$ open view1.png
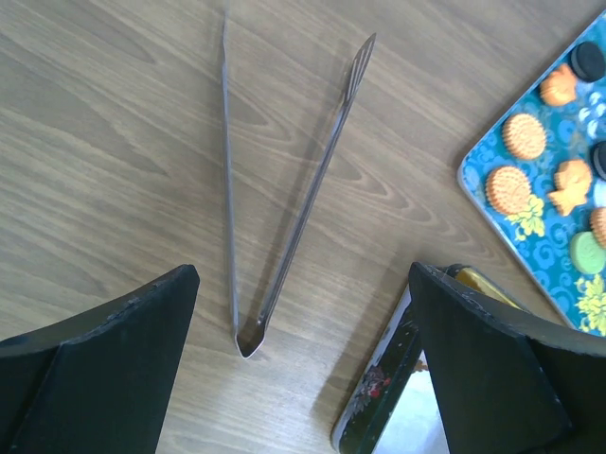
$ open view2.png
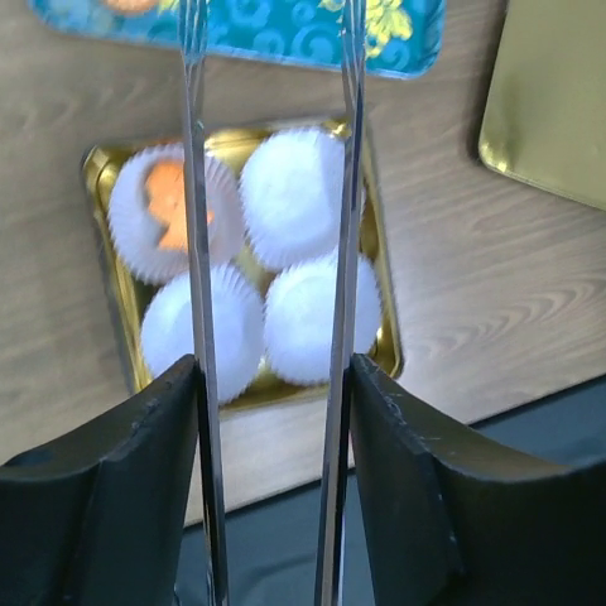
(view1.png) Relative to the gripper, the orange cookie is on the right.
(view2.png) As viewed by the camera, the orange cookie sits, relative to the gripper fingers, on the left.
